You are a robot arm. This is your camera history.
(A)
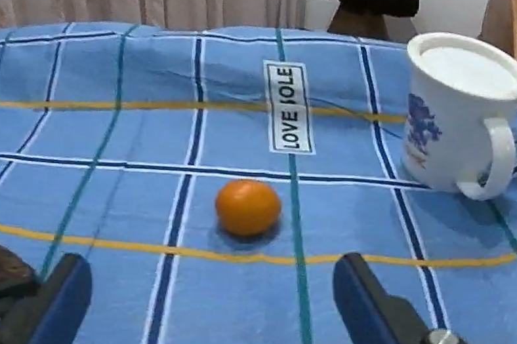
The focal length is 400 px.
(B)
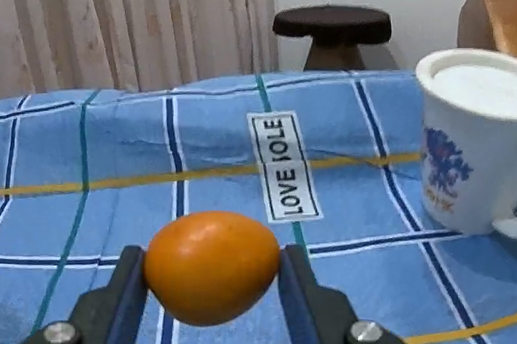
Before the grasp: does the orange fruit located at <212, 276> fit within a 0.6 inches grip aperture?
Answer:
no
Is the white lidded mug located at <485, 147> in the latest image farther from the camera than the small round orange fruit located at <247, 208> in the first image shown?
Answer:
no
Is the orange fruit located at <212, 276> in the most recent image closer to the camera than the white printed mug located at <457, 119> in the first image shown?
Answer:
yes
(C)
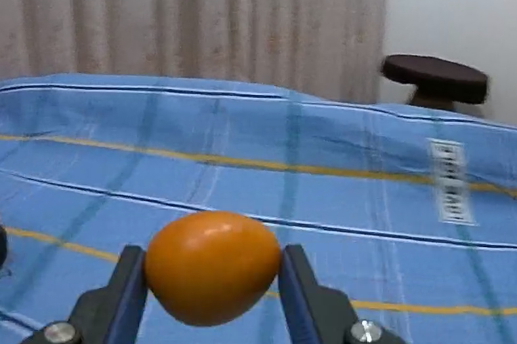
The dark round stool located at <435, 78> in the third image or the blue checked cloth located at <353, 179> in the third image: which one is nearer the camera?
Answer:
the blue checked cloth
